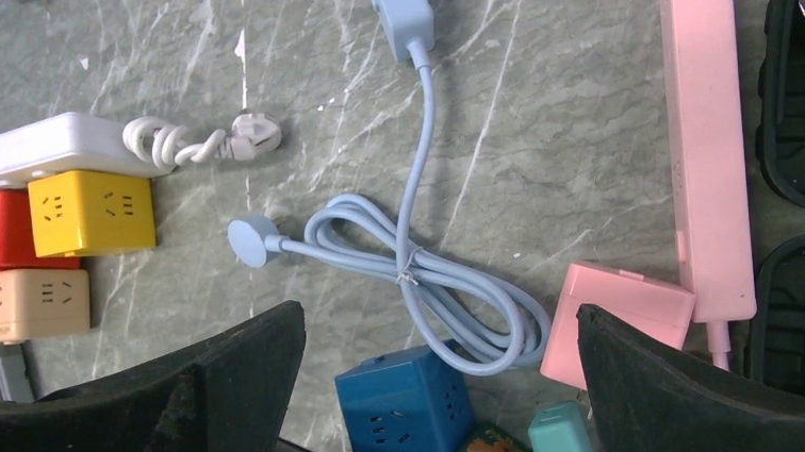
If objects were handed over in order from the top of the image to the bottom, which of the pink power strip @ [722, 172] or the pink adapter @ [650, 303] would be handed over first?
the pink power strip
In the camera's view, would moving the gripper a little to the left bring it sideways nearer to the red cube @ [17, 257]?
yes
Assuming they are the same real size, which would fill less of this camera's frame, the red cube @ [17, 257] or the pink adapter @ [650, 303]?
the red cube
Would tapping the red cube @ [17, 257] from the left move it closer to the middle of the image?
yes
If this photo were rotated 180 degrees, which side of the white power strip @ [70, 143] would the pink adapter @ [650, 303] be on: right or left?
left
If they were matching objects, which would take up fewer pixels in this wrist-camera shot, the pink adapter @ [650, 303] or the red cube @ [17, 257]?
the red cube
